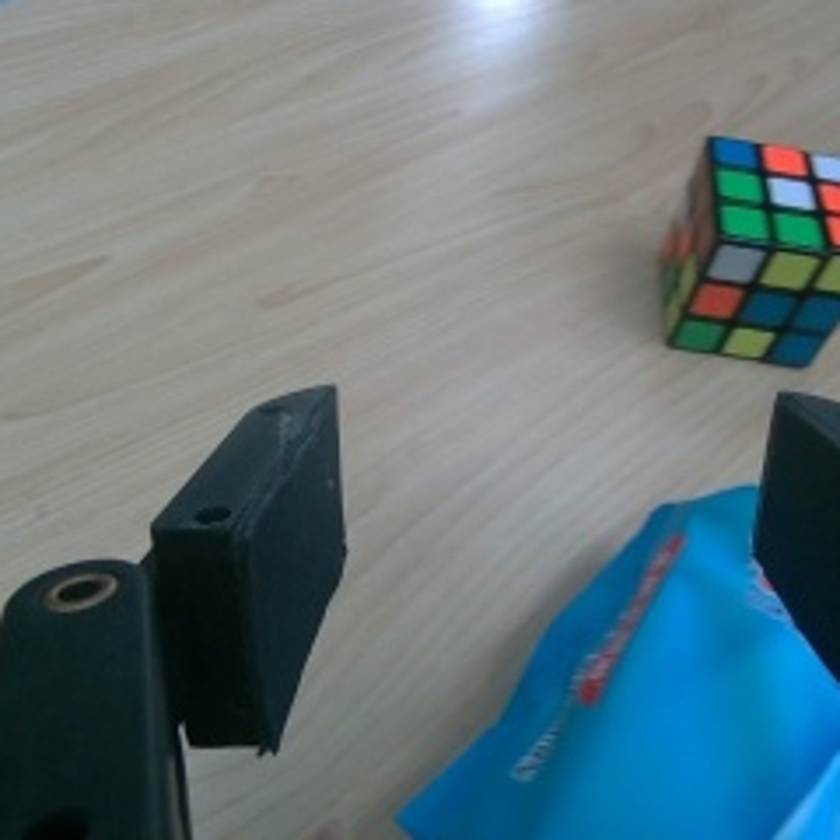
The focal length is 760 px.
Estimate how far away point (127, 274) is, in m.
0.28
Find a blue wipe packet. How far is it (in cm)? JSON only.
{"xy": [677, 729], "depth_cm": 14.2}
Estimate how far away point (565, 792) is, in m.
0.14
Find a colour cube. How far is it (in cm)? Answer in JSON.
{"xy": [775, 243], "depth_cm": 24.6}
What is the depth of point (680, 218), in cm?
29.3
